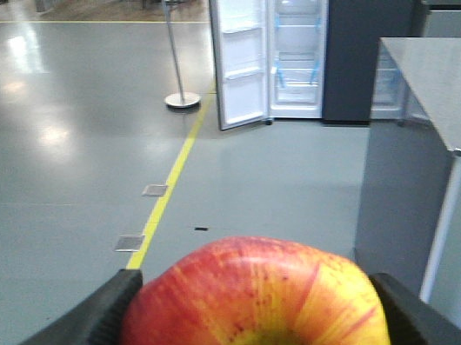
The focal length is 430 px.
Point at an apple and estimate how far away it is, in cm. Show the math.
Location: (259, 326)
Edges: (122, 326), (386, 326)
Apparent span = 386 − 122 = 264 px
Physical span ≈ 6.2 cm
Distance = focal length × physical span ÷ apparent span = 430 × 6.2 ÷ 264 = 10.1 cm
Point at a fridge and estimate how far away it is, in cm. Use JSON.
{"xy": [269, 43], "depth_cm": 273.5}
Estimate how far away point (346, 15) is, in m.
2.621
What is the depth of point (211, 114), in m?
3.257
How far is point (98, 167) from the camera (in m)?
2.632
